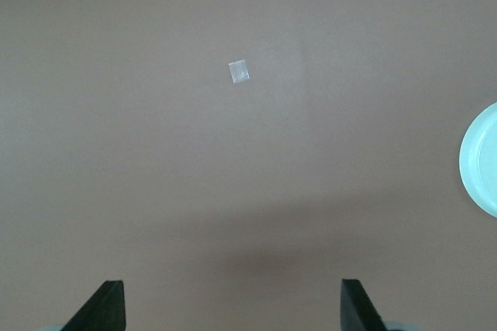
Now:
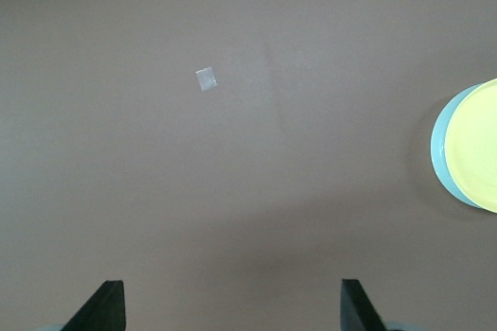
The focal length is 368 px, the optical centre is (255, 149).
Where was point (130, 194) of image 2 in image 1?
[153, 182]
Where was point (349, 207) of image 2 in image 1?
[373, 210]
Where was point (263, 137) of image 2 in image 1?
[292, 134]
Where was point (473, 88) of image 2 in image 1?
out of view
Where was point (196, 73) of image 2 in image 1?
[229, 65]
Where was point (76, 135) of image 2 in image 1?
[102, 119]
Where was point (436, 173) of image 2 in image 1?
[462, 180]
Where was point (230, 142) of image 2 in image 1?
[258, 136]
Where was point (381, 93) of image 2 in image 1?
[413, 98]
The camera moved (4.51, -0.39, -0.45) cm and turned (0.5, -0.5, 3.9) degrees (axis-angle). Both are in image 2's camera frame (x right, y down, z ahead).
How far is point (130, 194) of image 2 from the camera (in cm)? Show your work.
In image 1: (153, 182)
Lens distortion: small
Without the rotation = (153, 182) rotated by (-0.5, 0.5, -3.9) degrees = (159, 192)
Disparity in x = 159 - 130 = 29 px
Pixels from centre = 159 - 255 = -96 px
Depth = (focal length · move right - pixels from centre · move ahead) / disparity = (368 · 4.51 - (-96) · (-0.45)) / 29 = (1659.68 - 43.2) / 29 = 1616.48 / 29 = 55.7 cm
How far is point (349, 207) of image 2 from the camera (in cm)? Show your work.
In image 1: (373, 210)
Lens distortion: small
Without the rotation = (373, 210) rotated by (-0.5, 0.5, -3.9) degrees = (381, 205)
Disparity in x = 381 - 349 = 32 px
Pixels from centre = 381 - 255 = 126 px
Depth = (focal length · move right - pixels from centre · move ahead) / disparity = (368 · 4.51 - 126 · (-0.45)) / 32 = (1659.68 - (-56.7)) / 32 = 1716.38 / 32 = 53.6 cm
